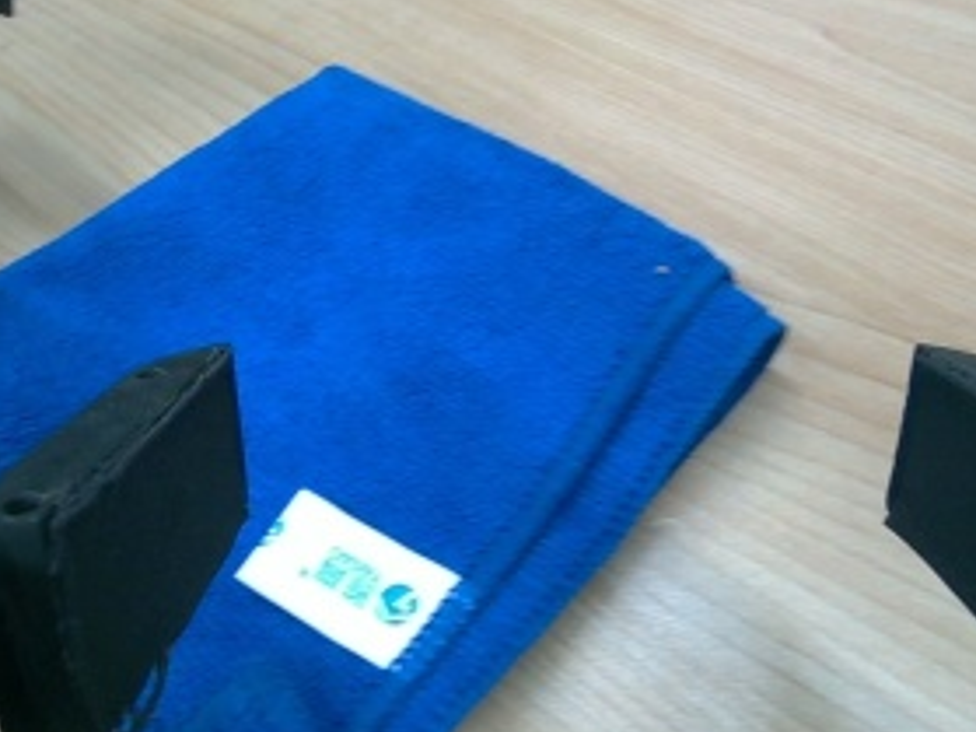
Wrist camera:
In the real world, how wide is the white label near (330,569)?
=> 2.0 cm
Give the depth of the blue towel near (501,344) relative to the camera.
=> 16.5 cm
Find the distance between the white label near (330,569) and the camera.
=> 14.2 cm
